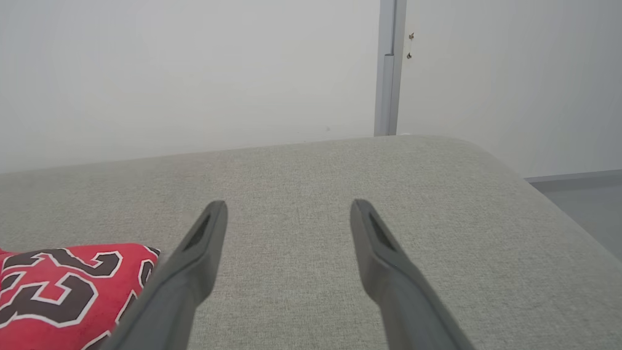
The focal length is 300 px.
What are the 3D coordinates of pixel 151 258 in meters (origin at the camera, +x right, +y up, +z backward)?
(-0.137, -0.072, -0.248)

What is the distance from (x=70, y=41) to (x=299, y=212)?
576 mm

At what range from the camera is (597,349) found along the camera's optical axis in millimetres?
197

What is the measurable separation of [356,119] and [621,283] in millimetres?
508

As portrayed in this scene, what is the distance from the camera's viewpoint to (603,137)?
2.801ft

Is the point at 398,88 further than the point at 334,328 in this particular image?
Yes

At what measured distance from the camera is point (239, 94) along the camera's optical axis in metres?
0.62

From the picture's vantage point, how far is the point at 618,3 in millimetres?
697

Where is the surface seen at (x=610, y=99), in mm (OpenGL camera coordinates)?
(753, 189, -804)

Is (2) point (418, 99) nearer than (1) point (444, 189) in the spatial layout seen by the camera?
No

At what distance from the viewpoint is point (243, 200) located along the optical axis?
338 mm

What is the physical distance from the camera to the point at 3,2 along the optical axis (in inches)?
19.14

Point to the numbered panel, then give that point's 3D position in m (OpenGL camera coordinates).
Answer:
[41,298], at (-0.161, -0.074, -0.163)

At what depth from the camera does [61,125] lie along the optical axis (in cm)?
60.0

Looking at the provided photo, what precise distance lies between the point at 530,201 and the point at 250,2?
0.53m

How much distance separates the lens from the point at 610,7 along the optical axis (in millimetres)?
697

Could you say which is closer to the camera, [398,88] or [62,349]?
[62,349]

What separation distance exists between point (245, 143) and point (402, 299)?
0.63 m
